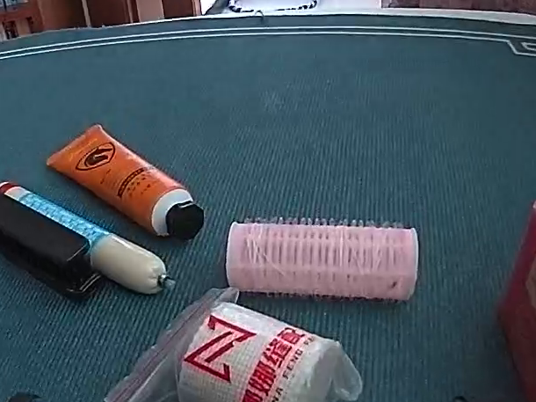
Query: Which side of the orange tube, left or right from the camera's view, is nearer to the pink hair roller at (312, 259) for a hand to reach in?
Result: right
Query: Seen from the camera, does reaching the bagged roll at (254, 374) from its left put the hand between the orange tube and the bagged roll?
Result: yes
